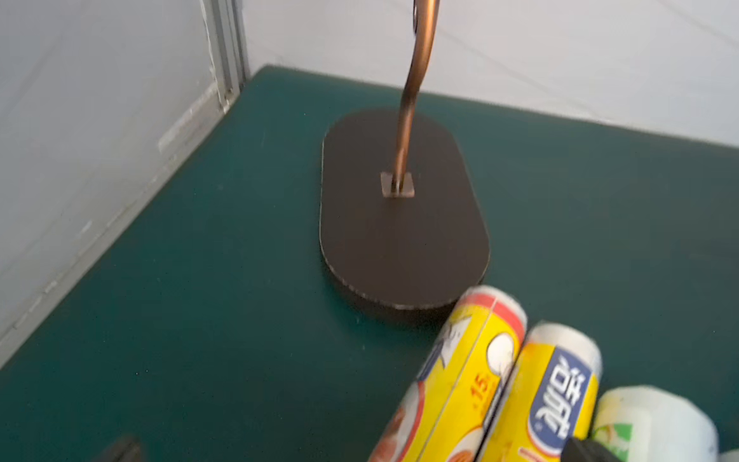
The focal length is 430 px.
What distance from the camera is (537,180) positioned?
15.02 inches

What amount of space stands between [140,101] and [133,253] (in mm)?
157

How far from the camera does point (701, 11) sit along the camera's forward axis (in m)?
0.380

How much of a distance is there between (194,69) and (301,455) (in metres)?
0.384

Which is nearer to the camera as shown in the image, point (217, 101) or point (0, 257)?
point (0, 257)

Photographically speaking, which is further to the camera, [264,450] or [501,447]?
[264,450]

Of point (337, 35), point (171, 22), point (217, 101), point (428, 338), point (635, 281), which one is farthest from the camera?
point (217, 101)

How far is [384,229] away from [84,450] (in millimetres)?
206

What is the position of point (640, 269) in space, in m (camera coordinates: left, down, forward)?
(-0.196, 0.026, 0.317)

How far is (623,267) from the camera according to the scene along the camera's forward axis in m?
0.318

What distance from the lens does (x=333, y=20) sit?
0.453m

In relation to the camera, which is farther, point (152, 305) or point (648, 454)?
point (152, 305)

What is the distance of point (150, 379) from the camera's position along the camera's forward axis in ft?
0.784

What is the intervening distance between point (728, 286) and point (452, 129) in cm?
24.9

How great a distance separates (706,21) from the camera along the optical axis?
384 millimetres

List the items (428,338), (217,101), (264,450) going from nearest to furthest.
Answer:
(264,450)
(428,338)
(217,101)

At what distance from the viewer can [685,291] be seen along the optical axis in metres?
0.306

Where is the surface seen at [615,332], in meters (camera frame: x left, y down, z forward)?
(-0.156, 0.060, 0.279)

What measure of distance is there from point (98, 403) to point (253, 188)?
7.08 inches

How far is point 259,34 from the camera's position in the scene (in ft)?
1.584

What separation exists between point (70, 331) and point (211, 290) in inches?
3.29

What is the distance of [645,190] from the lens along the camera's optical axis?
0.381m

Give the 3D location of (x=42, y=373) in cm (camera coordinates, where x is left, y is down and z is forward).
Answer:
(18.3, 7.5, 23.7)
